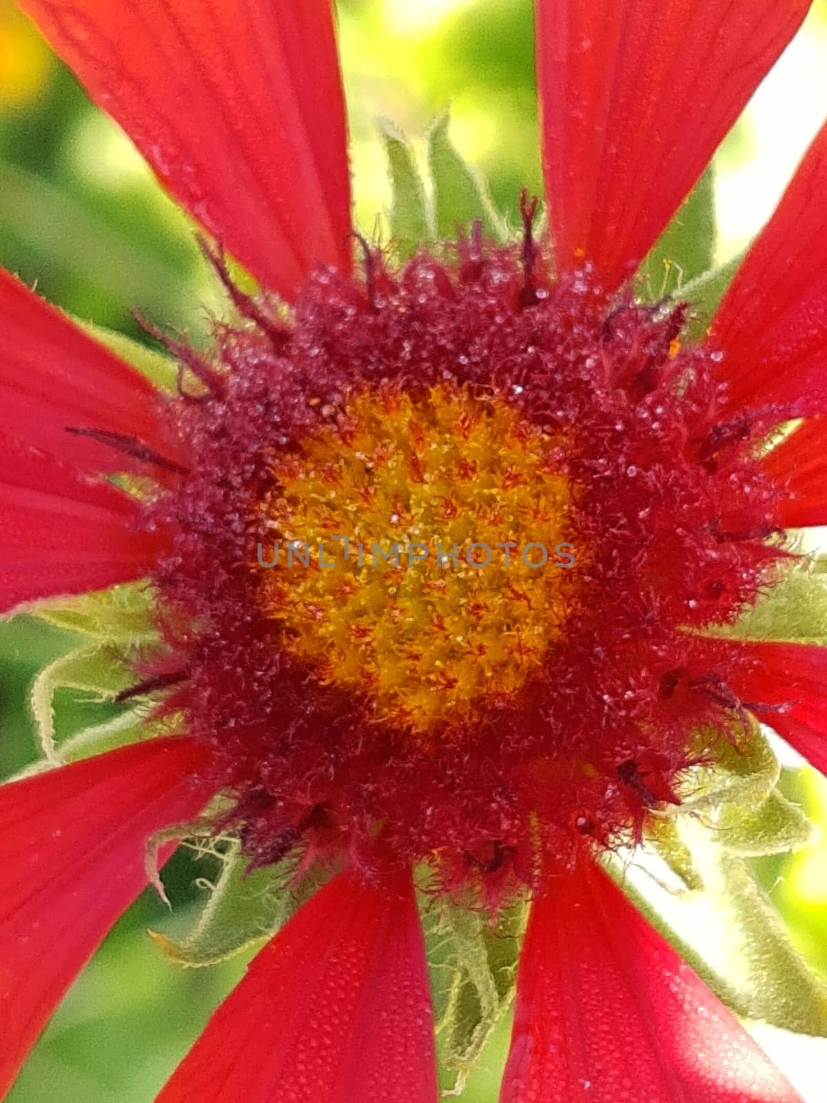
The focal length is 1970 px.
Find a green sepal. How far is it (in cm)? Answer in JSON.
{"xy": [470, 981], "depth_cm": 8.2}
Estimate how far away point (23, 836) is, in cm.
8.4
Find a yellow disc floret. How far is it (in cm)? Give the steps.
Location: (420, 551)
Opposite edges: (413, 729), (430, 389)
Apparent size = sqrt((430 - 413)**2 + (729 - 389)**2) = 340 px
Real size ~ 1.4 cm
Depth = focal length * real size / apparent size = 1970 * 1.4 / 340 = 8.1 cm
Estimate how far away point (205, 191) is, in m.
0.090
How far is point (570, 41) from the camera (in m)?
0.085
